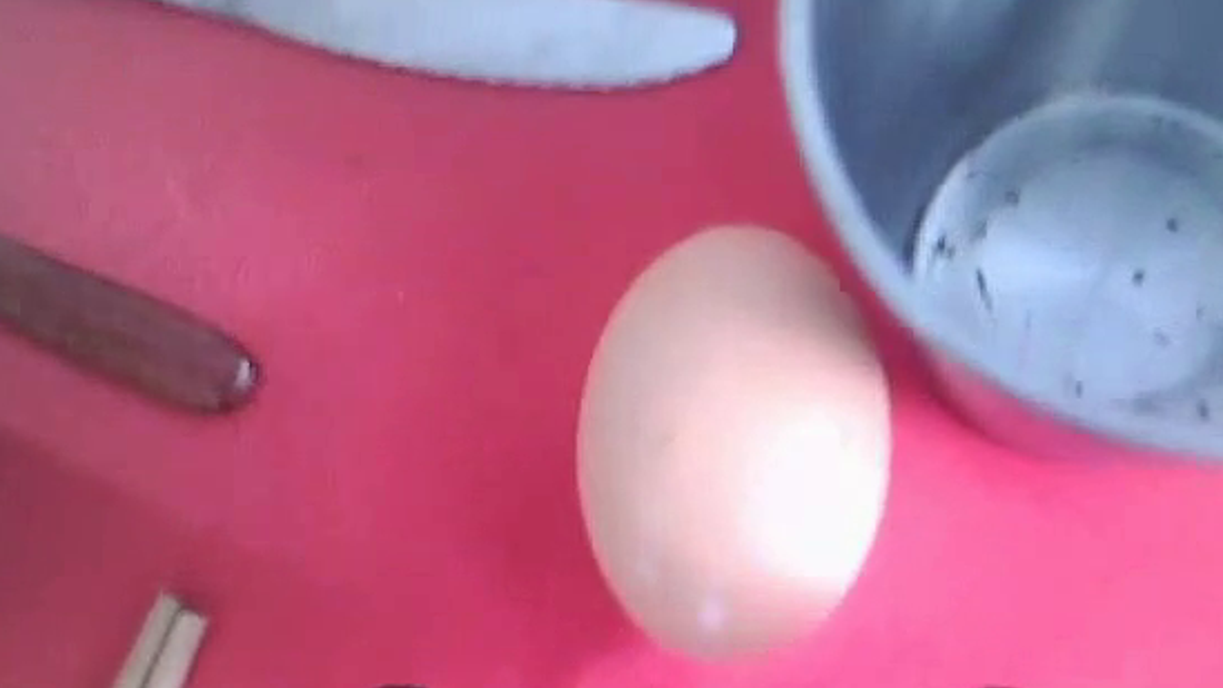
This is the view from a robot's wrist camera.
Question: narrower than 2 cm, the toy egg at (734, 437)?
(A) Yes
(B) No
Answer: (B)

